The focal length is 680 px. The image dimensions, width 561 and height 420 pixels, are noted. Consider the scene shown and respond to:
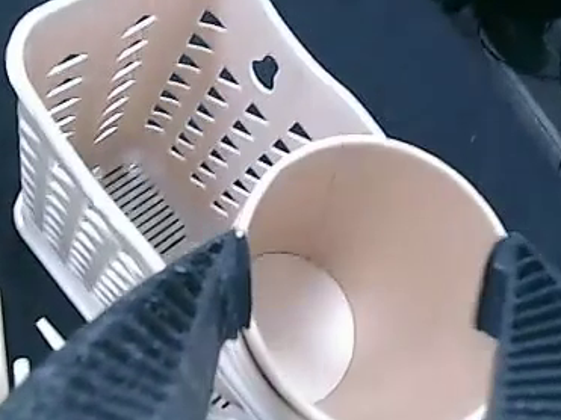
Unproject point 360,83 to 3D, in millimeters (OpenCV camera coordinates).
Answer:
(45, -71, 383)

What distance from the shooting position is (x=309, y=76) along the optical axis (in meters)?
0.22

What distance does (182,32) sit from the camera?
251mm

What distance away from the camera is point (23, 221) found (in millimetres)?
288

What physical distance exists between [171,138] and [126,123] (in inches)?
0.90

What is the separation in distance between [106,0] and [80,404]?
0.14 meters

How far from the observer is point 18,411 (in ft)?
0.29

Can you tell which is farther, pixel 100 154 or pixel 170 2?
pixel 100 154

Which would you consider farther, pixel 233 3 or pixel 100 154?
pixel 100 154

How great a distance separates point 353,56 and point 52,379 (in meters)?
0.32

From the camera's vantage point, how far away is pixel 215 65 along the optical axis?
0.845ft

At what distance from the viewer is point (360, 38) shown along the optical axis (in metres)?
0.39

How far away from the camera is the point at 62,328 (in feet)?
1.00

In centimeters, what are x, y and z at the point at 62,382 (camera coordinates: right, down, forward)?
(-2.9, 2.3, 9.4)

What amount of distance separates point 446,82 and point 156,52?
20.7 centimetres

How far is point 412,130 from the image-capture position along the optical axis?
0.39 m

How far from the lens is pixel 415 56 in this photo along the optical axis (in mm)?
398

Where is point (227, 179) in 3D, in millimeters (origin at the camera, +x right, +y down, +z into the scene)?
(-23, -14, 303)

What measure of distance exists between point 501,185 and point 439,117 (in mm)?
53

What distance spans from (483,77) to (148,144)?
210 mm
